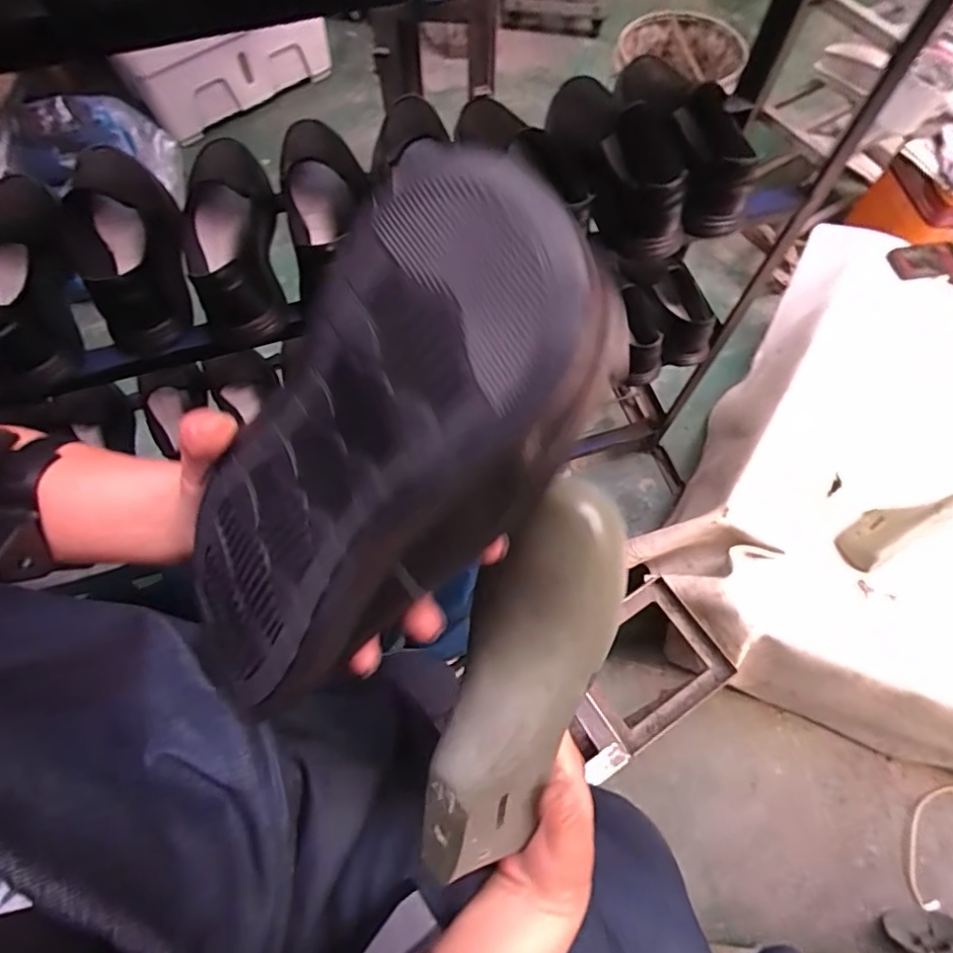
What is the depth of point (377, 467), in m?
0.189
